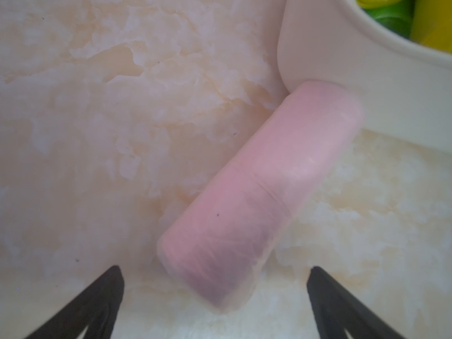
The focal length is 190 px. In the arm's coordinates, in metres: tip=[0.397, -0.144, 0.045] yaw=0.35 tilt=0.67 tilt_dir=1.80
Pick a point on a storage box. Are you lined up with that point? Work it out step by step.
Storage box: at (389, 97)
Going straight down, the gripper lands at: (215, 276)
Offset right in the picture ≈ 0.092 m
Offset up in the picture ≈ 0.086 m
Picture right, in the arm's axes = (cos(yaw), sin(yaw)) = (cos(0.35), sin(0.35)) = (0.939, 0.343)
Picture up, in the arm's axes = (-sin(yaw), cos(yaw)) = (-0.343, 0.939)
Move = offset right × picture right + offset up × picture up = 0.092 × (0.939, 0.343) + 0.086 × (-0.343, 0.939) = (0.057, 0.112) m
Goal = tip + move = (0.397, -0.144) + (0.057, 0.112) = (0.454, -0.032) m
Distance to move = √(0.057² + 0.112²) = 0.126 m
Lined up (within 0.02 m)? 0.126 ≥ 0.02, so no
